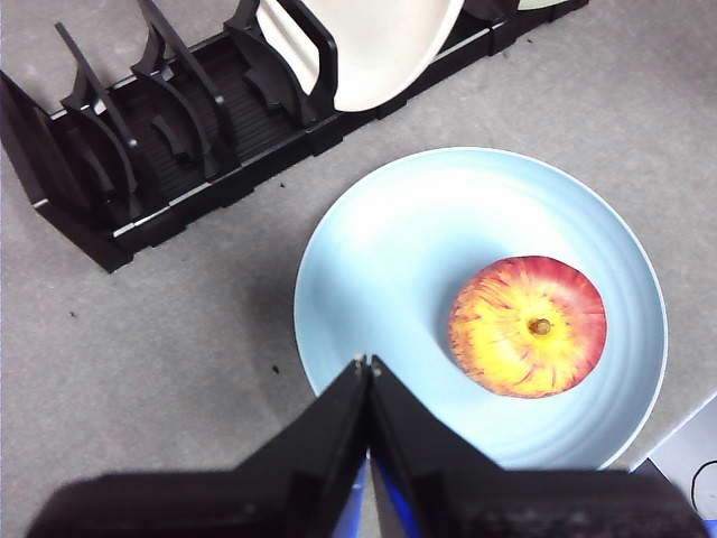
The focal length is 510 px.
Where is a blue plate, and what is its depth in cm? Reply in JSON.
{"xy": [392, 252], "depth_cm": 31.4}
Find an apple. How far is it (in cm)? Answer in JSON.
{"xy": [527, 324], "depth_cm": 25.1}
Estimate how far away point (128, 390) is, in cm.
28.4
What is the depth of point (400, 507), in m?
0.084
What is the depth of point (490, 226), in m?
0.320
